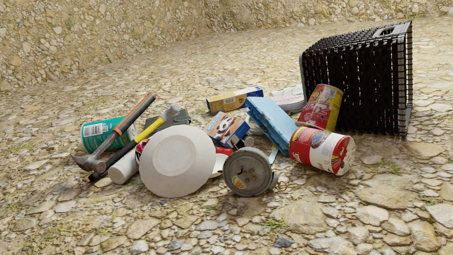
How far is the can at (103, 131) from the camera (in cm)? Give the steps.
Edges: (81, 139), (136, 129)
Physical span ≈ 17.7 cm
Apparent span = √((136 − 81)² + (139 − 129)²) = 56 px
Focal length ≈ 320 px
Distance = focal length × physical span / apparent span = 320 × 17.7 / 56 = 101.1 cm
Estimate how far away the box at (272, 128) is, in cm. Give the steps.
Edges: (245, 103), (289, 154)
Physical span ≈ 18.4 cm
Apparent span = √((289 − 245)² + (154 − 103)²) = 67 px
Distance = focal length × physical span / apparent span = 320 × 18.4 / 67 = 87.9 cm
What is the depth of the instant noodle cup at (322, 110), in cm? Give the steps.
Edges: (325, 84), (314, 128)
Physical span ≈ 11.1 cm
Apparent span = √((325 − 314)² + (128 − 84)²) = 45 px
Distance = focal length × physical span / apparent span = 320 × 11.1 / 45 = 78.9 cm
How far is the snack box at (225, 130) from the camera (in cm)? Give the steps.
Edges: (215, 116), (242, 137)
Physical span ≈ 10.1 cm
Apparent span = √((242 − 215)² + (137 − 116)²) = 34 px
Distance = focal length × physical span / apparent span = 320 × 10.1 / 34 = 95.1 cm
